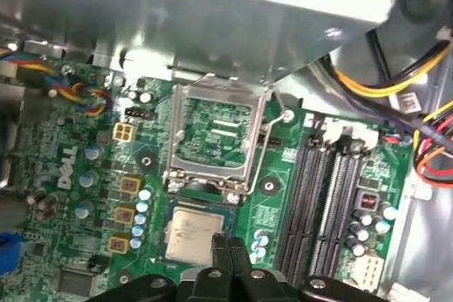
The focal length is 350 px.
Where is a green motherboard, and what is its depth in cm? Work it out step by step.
Pixel: (108, 221)
Edges: (27, 203), (382, 264)
Span in pixels = √((382 - 27)² + (264 - 203)²) = 360 px
Actual span ≈ 21.1 cm
Depth = focal length · actual span / span in pixels = 350 · 21.1 / 360 = 20.5 cm
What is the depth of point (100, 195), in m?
0.212
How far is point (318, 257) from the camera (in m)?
0.209
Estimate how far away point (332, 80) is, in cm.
19.3
